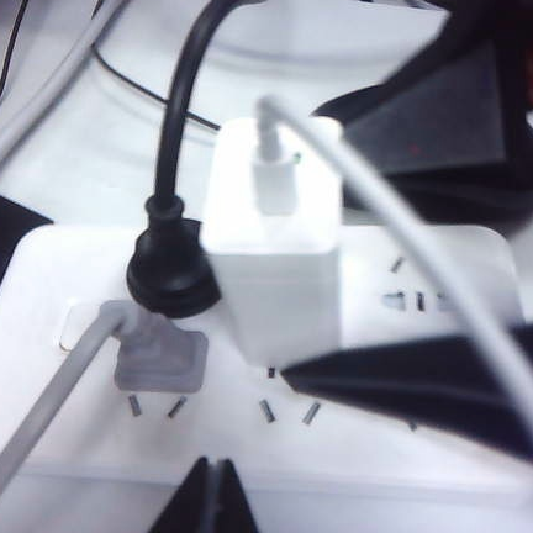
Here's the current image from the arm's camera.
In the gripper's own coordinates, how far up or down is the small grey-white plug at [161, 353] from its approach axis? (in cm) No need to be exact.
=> 3 down
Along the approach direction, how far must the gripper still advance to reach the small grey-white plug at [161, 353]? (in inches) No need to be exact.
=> 2
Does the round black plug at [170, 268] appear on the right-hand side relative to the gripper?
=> No.
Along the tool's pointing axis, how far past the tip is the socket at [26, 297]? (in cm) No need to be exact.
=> 10
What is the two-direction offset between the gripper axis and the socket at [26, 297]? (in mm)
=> 78 to the left, 36 down
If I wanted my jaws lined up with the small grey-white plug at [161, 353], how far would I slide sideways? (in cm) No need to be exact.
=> 2 to the left
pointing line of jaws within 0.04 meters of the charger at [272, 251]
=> Yes.
